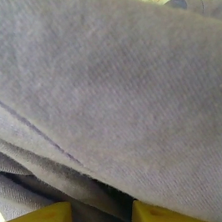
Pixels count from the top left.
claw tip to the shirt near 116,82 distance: 5.8 cm
